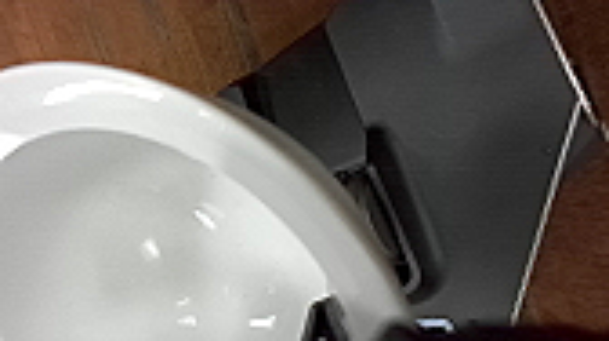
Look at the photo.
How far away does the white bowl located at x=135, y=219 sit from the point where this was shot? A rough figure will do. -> The depth is 16 cm.
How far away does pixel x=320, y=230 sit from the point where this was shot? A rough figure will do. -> The depth is 11 cm.
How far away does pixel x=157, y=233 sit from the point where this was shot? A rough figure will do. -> The depth is 16 cm.
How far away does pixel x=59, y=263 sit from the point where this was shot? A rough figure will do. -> The depth is 16 cm.
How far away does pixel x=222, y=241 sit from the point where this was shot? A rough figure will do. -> The depth is 16 cm.
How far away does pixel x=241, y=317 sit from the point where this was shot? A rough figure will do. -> The depth is 17 cm.
